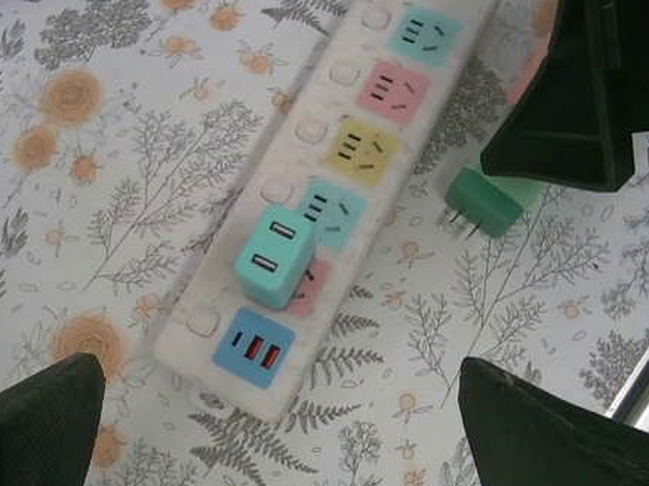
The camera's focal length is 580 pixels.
1. Which way does the white power strip located at (335,166) slide in the picture if it's pulled away from the green plug located at (494,203), right or left?
left
2. When the white power strip located at (335,166) is pulled away from the green plug located at (494,203), which side of the white power strip located at (335,166) goes first, left or right?
left
